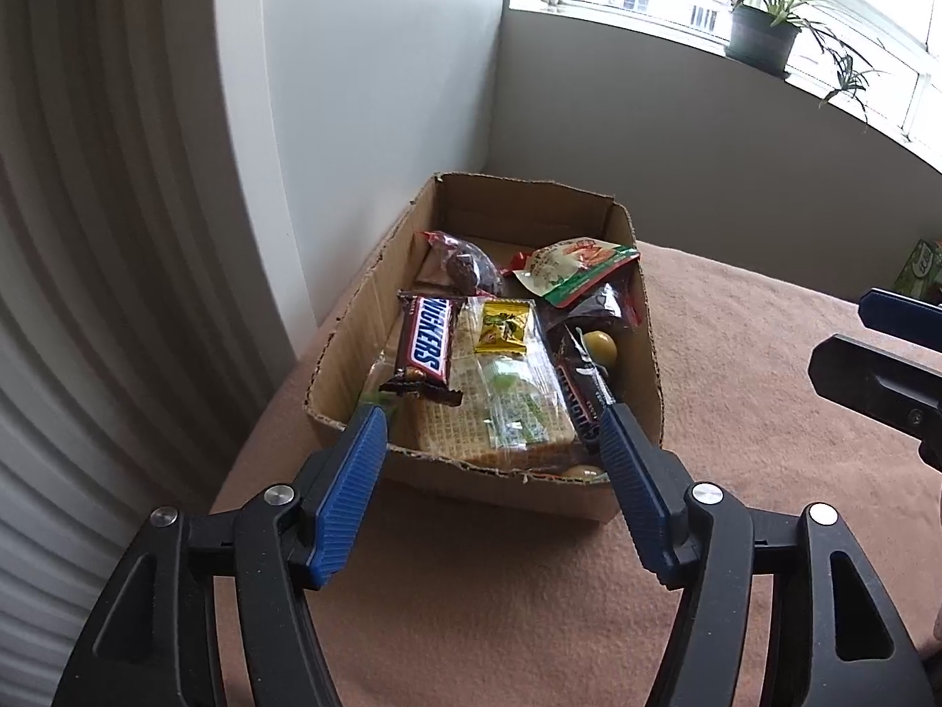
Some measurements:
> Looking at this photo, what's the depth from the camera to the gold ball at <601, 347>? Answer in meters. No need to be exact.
Close to 0.25 meters.
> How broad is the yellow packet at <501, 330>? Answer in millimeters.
Close to 25 millimeters.
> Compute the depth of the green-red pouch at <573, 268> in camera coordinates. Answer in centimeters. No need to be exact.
It's about 30 centimeters away.
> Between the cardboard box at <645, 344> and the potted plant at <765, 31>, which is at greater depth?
Probably the potted plant.
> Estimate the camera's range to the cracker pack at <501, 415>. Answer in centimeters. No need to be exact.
21 centimeters, roughly.
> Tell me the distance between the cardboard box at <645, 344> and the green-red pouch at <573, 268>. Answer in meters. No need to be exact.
Around 0.09 meters, point to point.
